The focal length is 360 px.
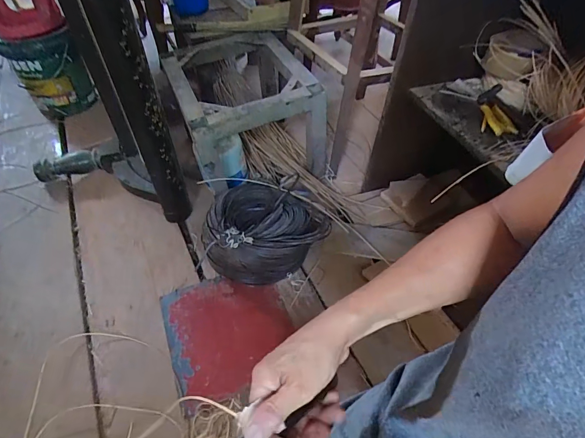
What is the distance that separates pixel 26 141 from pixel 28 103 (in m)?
0.308

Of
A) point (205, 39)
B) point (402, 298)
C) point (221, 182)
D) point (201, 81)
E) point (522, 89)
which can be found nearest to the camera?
point (402, 298)

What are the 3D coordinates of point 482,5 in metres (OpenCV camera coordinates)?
(0.457, -0.515, 0.870)

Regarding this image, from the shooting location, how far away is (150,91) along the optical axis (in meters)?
0.830

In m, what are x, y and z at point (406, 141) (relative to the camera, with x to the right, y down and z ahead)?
(0.324, -0.222, 1.028)

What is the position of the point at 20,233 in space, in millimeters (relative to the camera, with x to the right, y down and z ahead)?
(-832, 45, 1091)

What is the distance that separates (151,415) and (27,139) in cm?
121.7

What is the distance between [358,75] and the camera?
1.008 m

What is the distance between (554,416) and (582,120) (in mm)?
619

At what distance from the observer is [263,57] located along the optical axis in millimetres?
1142

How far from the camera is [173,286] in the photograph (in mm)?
1009

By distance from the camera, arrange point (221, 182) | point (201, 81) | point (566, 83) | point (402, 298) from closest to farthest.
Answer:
1. point (402, 298)
2. point (566, 83)
3. point (221, 182)
4. point (201, 81)

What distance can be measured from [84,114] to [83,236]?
26.99 inches

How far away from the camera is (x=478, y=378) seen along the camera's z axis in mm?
289

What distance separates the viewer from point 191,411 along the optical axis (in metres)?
0.792

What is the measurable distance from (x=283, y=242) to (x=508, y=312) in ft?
2.151

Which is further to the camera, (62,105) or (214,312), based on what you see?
(62,105)

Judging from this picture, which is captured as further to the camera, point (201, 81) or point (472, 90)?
point (201, 81)

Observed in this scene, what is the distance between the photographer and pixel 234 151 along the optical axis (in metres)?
1.100

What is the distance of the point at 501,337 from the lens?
0.890ft

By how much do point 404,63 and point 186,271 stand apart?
80.1cm

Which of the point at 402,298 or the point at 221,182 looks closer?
the point at 402,298

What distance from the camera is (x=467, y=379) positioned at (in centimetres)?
30.8
